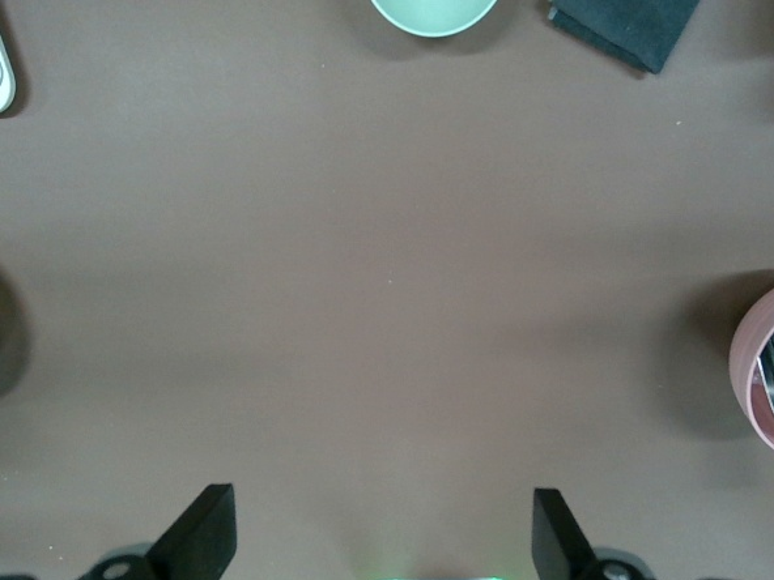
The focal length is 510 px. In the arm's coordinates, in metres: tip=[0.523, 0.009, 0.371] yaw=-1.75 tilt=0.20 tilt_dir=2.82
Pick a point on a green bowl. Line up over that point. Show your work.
Green bowl: at (416, 20)
Going straight down, the gripper lands at: (416, 260)
Offset right in the picture ≈ 0.004 m
Offset up in the picture ≈ 0.213 m
Picture right, in the arm's axes = (cos(yaw), sin(yaw)) = (cos(-1.75), sin(-1.75)) = (-0.178, -0.984)
Picture up, in the arm's axes = (-sin(yaw), cos(yaw)) = (0.984, -0.178)
Move = offset right × picture right + offset up × picture up = 0.004 × (-0.178, -0.984) + 0.213 × (0.984, -0.178) = (0.209, -0.042) m
Target = tip + move = (0.523, 0.009) + (0.209, -0.042) = (0.732, -0.033) m
Length of the move = √(0.209² + (-0.042)²) = 0.213 m
Lined up before the move (within 0.02 m)? 0.213 ≥ 0.02, so no
